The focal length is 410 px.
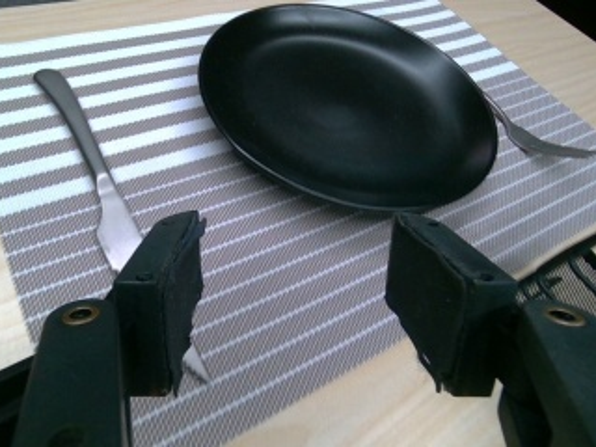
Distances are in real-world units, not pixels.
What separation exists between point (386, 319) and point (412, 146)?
0.429ft

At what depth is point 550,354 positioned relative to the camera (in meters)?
0.062

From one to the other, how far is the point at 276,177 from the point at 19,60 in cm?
20.7

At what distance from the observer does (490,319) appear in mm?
75

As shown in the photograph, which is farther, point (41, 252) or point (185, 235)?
point (41, 252)

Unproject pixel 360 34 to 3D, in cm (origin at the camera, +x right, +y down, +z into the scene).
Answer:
(5.1, -15.6, 33.7)

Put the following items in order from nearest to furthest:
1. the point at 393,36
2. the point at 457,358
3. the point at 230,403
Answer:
the point at 457,358 → the point at 230,403 → the point at 393,36

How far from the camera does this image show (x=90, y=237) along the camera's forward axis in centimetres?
20.7

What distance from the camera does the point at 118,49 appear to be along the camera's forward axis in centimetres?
29.3

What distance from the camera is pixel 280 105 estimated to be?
28.5cm

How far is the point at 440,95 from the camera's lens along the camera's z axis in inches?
12.60

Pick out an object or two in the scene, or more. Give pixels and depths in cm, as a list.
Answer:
- fork [533,140]: 33.6 cm
- black plate [349,103]: 30.4 cm
- grey-and-white striped placemat [285,270]: 22.3 cm
- metal knife [90,159]: 23.0 cm

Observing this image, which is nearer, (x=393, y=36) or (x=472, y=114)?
(x=472, y=114)

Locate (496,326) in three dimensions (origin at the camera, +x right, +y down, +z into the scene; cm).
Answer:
(3.5, 1.9, 7.6)

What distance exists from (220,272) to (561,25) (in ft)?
1.608

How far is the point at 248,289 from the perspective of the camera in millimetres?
212

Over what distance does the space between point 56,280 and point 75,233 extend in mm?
28

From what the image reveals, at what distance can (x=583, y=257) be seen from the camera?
28.1cm
